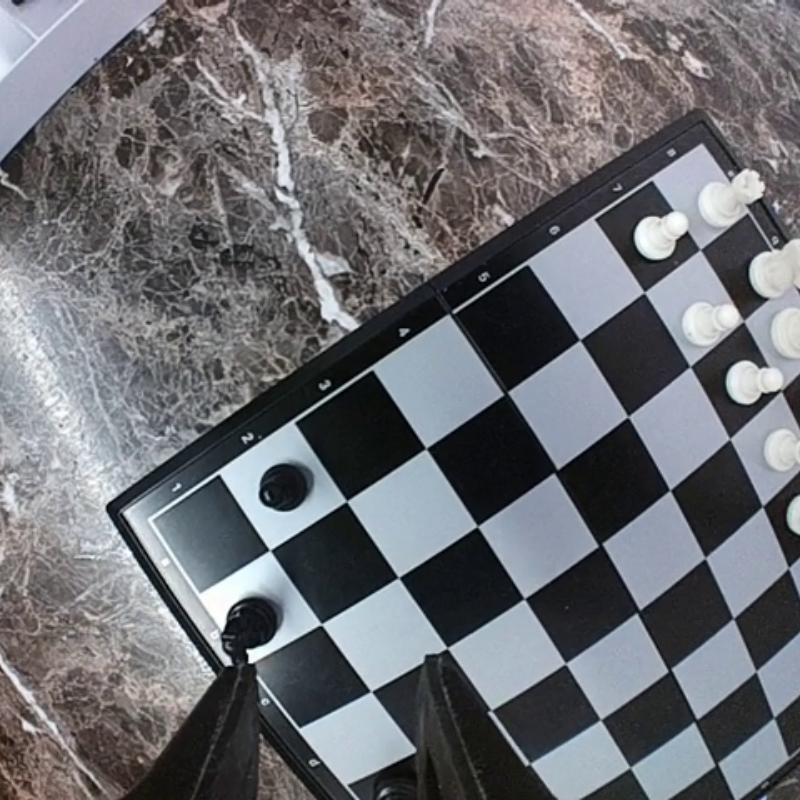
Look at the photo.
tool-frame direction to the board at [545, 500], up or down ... down
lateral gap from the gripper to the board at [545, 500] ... right 7 centimeters
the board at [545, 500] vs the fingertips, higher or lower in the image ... higher
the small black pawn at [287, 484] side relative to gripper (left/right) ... left
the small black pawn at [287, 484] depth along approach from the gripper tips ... 9 centimeters
